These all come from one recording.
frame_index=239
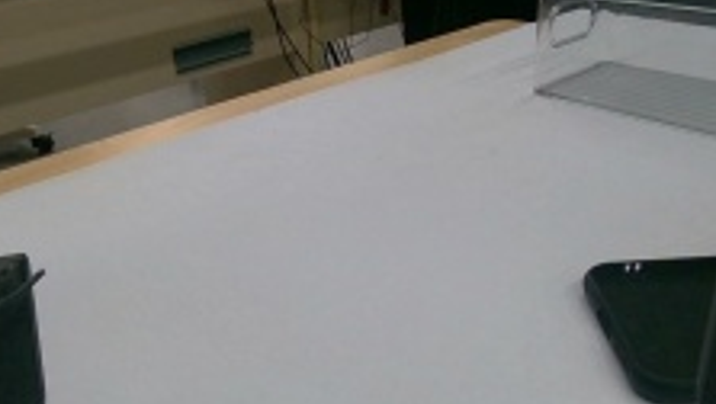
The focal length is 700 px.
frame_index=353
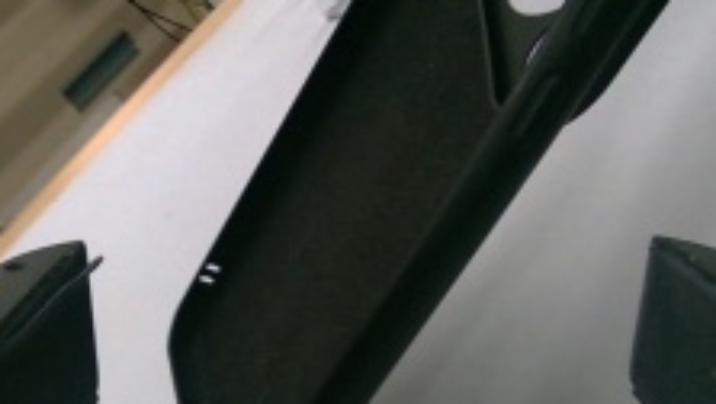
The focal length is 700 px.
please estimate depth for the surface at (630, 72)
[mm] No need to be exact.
249
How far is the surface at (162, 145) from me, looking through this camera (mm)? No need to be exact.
405
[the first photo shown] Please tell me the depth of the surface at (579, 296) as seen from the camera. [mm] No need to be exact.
295
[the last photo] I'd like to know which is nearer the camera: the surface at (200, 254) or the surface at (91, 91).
surface at (200, 254)
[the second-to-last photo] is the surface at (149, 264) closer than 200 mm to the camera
no
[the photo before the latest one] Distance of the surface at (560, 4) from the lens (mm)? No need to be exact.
484
